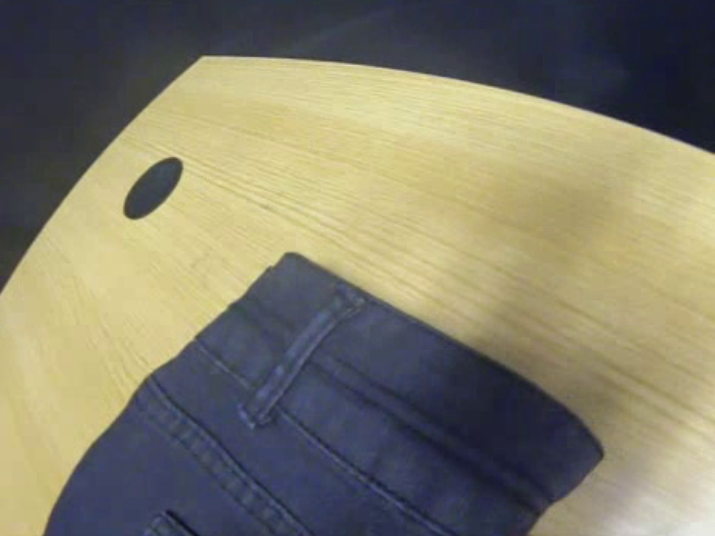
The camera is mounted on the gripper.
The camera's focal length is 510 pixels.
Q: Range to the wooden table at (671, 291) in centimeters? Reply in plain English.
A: Seen from the camera, the wooden table at (671, 291) lies at a depth of 14.6cm.
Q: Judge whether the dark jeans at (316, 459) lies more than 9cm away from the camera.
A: Yes.
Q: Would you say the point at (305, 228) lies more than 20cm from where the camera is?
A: Yes.
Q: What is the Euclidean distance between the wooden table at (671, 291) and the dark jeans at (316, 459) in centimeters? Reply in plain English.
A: Between the wooden table at (671, 291) and the dark jeans at (316, 459), the distance is 14.1cm.
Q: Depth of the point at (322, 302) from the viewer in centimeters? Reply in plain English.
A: Relative to the camera, the point at (322, 302) sits at a depth of 20.4cm.
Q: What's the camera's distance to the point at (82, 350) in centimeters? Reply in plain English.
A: The scene depth at the point at (82, 350) is 27.6cm.
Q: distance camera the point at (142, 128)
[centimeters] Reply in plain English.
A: The scene depth at the point at (142, 128) is 41.5cm.
